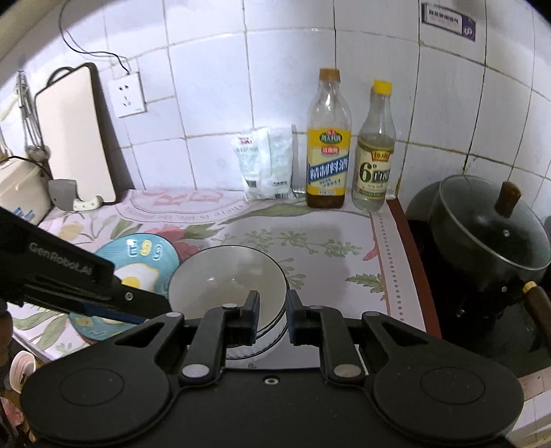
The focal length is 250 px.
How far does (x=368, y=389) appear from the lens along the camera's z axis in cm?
5.0

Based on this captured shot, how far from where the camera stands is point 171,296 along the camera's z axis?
0.762ft

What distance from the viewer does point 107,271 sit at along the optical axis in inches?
4.28

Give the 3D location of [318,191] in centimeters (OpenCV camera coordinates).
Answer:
(8.7, -9.0, 46.8)

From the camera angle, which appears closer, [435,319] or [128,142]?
[435,319]

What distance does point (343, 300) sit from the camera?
0.338 metres

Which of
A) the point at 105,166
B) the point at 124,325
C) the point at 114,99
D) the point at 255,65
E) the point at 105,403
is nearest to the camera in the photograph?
the point at 105,403

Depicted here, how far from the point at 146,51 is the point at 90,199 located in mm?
413

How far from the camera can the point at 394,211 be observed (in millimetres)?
476

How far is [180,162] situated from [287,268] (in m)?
0.350

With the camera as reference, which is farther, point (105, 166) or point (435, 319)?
point (105, 166)

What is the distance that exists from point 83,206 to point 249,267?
559 mm

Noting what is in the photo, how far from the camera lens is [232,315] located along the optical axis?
0.316 ft

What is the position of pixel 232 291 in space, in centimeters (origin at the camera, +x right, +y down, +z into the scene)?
(-4.1, 5.6, 27.4)

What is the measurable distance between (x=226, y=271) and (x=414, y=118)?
0.431 metres

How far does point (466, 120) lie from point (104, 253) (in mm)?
726

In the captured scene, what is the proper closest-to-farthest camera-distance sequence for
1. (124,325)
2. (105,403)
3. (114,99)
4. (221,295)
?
(105,403) → (221,295) → (124,325) → (114,99)

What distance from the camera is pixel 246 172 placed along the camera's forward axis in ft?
1.576

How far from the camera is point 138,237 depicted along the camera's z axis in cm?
39.3

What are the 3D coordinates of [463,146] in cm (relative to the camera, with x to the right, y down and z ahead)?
(40.2, -19.4, 39.8)

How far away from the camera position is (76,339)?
29.3 cm

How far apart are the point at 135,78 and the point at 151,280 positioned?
16.03 inches

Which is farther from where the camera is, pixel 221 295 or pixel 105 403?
pixel 221 295
